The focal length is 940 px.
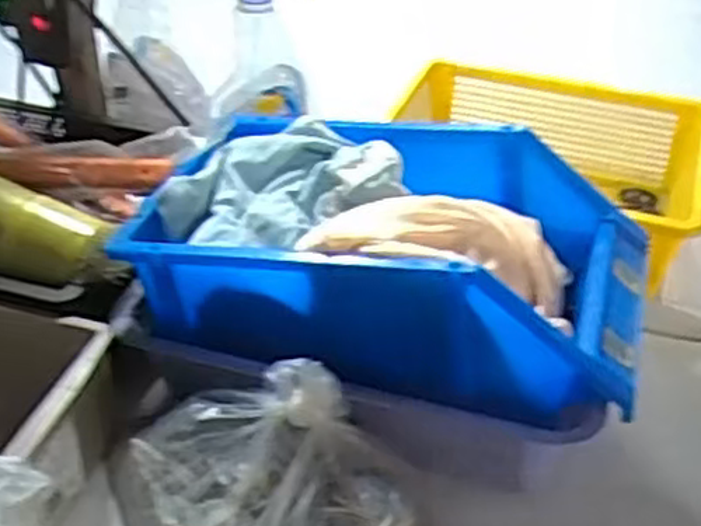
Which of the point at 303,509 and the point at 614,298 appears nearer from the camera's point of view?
the point at 303,509

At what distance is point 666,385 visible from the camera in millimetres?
777

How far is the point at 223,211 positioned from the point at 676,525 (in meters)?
0.397

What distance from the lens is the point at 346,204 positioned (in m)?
0.712

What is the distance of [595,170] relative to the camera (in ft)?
3.325

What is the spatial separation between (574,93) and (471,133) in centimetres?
28.0

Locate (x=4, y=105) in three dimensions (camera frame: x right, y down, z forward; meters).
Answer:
(-0.320, -0.146, 0.884)

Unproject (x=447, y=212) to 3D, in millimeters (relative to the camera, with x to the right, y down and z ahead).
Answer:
(69, -35, 655)

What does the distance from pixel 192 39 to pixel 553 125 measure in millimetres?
393

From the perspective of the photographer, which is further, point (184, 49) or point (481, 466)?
point (184, 49)

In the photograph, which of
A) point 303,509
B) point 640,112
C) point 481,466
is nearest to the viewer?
point 303,509

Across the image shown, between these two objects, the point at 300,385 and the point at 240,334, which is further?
the point at 240,334

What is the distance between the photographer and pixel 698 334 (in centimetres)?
81.5

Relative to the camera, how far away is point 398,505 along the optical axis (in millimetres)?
586

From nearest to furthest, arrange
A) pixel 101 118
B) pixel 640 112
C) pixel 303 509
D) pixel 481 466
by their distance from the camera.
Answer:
pixel 303 509, pixel 481 466, pixel 101 118, pixel 640 112

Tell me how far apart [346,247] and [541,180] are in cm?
21.8

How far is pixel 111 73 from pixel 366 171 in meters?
0.318

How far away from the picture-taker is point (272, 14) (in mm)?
828

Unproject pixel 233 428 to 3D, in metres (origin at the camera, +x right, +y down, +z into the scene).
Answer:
(-0.073, 0.104, 0.591)

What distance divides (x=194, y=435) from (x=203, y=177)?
20.1cm

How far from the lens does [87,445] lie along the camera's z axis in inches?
26.49

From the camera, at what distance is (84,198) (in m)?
0.770

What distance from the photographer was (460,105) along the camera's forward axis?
3.182 ft
